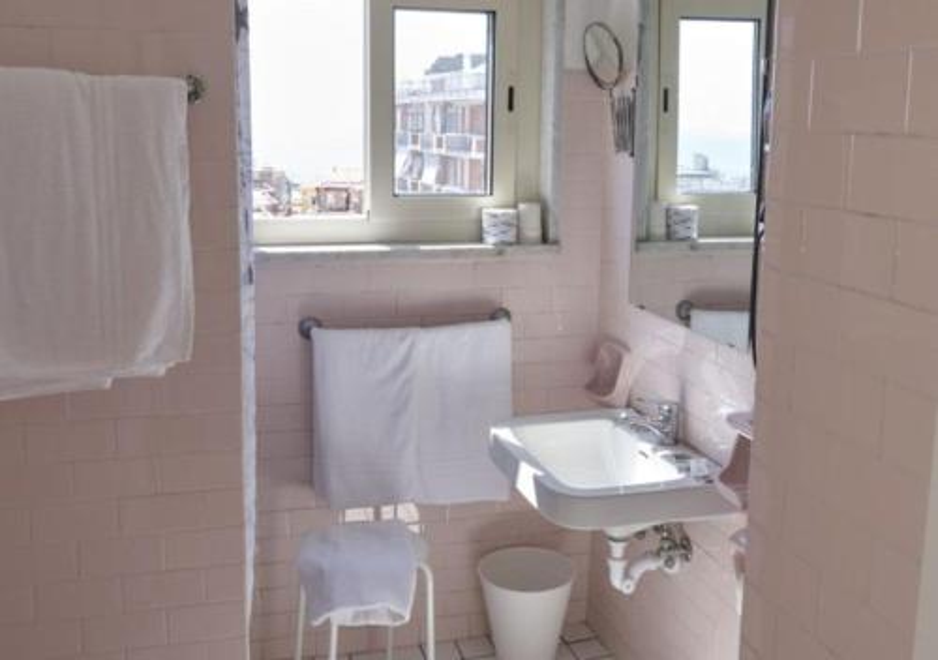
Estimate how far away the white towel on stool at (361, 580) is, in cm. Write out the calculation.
Opposite edges: (297, 559), (424, 559)
Real size across the line of sight ≈ 30.7 cm
Apparent size = 424 - 297 = 127 px
Focal length ≈ 1060 px
Depth = focal length * real size / apparent size = 1060 * 30.7 / 127 = 256.2 cm
